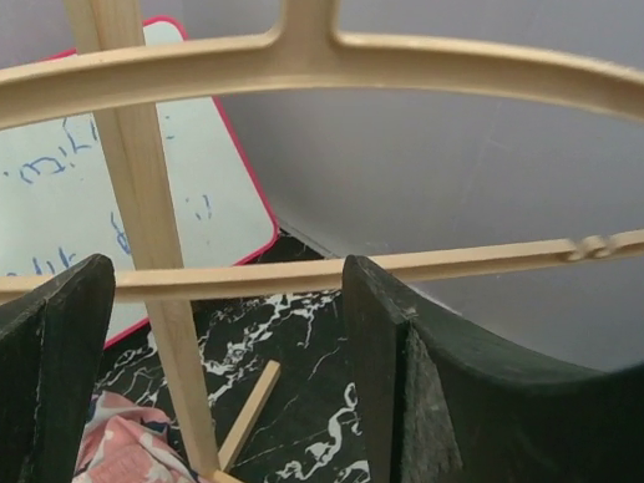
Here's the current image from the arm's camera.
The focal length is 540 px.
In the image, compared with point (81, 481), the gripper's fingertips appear higher.
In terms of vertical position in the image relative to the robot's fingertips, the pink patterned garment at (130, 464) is further down.
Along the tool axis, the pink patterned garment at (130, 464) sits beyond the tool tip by 1.4in.
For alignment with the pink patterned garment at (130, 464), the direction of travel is left.
